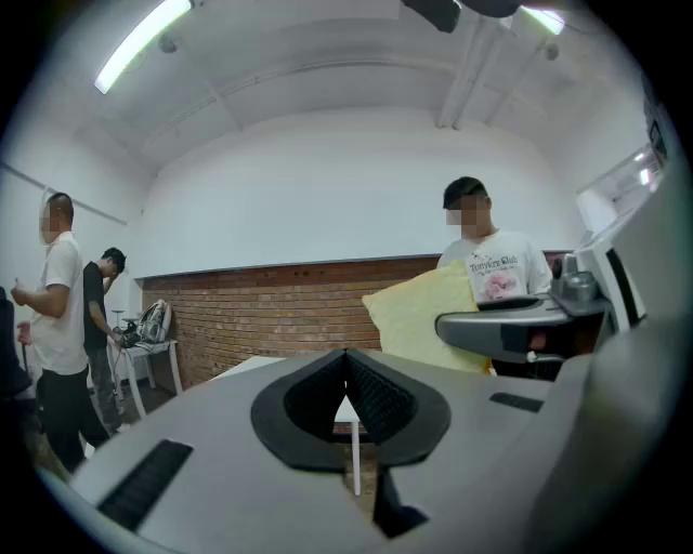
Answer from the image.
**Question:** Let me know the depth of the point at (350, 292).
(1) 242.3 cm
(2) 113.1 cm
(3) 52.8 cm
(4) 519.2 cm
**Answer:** (2) 113.1 cm

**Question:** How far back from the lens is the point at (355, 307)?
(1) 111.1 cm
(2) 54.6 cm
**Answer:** (1) 111.1 cm

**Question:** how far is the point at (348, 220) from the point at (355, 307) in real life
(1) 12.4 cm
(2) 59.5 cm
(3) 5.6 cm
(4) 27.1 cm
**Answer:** (2) 59.5 cm

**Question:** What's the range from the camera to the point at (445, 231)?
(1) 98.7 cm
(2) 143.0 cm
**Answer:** (1) 98.7 cm

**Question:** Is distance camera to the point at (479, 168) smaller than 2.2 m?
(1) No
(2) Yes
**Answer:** (2) Yes

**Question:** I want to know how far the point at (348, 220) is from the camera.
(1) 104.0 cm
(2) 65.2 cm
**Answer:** (1) 104.0 cm

